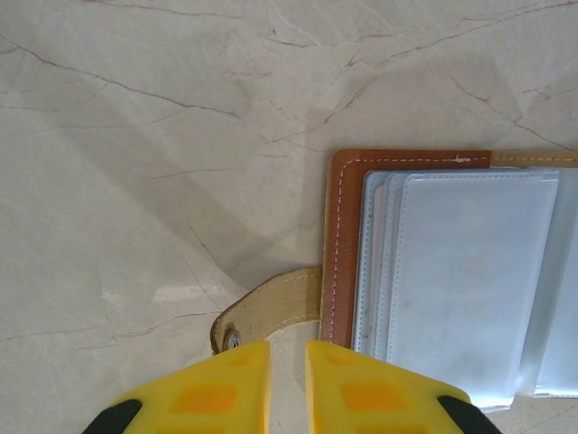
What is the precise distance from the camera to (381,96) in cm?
11.8

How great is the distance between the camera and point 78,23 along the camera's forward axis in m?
0.097

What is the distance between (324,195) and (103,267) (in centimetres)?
7.6

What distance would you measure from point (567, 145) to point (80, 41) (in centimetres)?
16.5

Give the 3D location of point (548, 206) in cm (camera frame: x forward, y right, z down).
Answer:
(12.4, 8.7, -0.3)

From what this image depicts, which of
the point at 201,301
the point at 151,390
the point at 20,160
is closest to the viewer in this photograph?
the point at 151,390

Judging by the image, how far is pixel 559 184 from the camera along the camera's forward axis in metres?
0.129

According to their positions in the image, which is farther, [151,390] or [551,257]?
[551,257]

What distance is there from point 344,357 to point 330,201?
5.5 cm

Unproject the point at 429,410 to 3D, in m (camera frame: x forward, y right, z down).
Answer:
(0.059, 0.023, 0.031)

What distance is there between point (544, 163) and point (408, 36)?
6.8cm

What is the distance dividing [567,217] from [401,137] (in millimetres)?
68

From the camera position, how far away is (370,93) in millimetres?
117

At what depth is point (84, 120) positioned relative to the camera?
0.342ft

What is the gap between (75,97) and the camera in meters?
0.102

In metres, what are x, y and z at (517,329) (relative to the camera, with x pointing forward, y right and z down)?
(0.138, 0.086, 0.042)

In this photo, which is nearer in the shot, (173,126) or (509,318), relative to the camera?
(173,126)

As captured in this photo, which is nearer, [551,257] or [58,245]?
[58,245]

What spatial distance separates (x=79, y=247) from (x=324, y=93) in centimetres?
9.1

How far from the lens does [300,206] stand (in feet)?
0.405

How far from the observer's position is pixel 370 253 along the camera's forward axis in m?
0.125

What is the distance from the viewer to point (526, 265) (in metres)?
0.129

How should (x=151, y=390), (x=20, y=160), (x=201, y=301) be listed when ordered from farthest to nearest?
(x=201, y=301) → (x=20, y=160) → (x=151, y=390)
